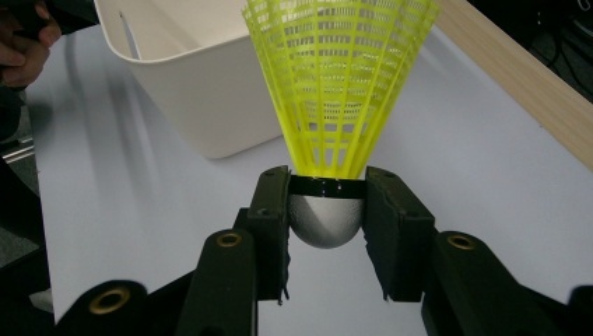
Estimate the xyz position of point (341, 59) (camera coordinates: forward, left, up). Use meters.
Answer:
(0.083, -0.013, 0.030)

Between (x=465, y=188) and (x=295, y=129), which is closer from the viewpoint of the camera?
(x=295, y=129)

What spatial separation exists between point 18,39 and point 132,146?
13.7cm

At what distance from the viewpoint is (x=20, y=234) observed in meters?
0.47

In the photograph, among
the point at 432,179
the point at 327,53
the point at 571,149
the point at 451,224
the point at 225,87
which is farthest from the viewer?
the point at 571,149

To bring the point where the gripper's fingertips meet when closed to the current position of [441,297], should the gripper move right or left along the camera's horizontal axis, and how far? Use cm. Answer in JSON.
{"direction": "right", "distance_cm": 2.2}

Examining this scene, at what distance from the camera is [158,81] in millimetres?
198

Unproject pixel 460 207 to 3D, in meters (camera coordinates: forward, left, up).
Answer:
(0.287, -0.156, -0.038)

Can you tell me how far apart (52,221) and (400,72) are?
1.160 ft

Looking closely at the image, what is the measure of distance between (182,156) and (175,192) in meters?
0.04

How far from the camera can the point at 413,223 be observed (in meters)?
0.07

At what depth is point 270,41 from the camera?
88 millimetres

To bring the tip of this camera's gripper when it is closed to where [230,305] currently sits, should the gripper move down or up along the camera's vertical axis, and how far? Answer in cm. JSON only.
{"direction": "down", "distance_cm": 1.6}

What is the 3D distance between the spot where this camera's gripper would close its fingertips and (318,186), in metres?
0.02

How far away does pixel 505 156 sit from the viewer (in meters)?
0.31

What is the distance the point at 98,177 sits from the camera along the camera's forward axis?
0.32 metres

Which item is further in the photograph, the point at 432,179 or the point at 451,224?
the point at 432,179

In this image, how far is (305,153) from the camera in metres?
0.09

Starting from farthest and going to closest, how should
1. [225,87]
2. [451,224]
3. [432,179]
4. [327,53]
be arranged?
[432,179] > [451,224] > [225,87] > [327,53]

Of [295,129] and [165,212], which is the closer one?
[295,129]

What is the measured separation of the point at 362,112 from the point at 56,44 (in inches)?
19.36

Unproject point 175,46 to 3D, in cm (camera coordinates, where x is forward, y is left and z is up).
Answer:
(36.0, 14.3, 14.4)

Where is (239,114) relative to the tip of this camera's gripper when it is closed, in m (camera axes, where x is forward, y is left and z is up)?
(0.147, 0.057, 0.052)

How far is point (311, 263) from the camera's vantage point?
27.0cm

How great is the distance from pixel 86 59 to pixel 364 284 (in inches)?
16.94

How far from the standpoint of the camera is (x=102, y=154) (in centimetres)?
33.0

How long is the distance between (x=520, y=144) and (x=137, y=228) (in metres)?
0.40
